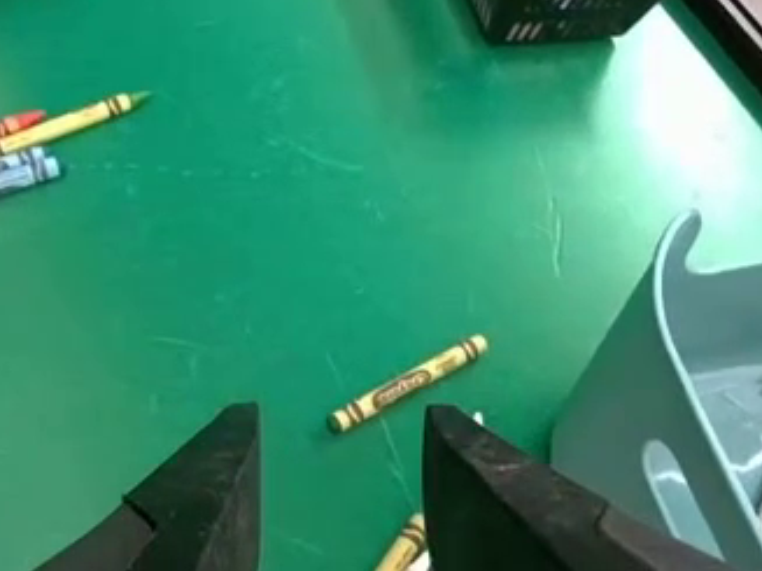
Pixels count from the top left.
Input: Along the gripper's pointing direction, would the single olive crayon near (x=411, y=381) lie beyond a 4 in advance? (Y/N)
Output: Y
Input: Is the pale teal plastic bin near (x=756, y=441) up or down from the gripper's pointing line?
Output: down
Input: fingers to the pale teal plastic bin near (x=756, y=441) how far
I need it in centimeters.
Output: 29.0 cm
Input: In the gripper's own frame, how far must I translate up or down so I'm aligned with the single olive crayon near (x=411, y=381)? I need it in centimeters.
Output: 8.0 cm down
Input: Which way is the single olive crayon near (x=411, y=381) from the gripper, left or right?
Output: right
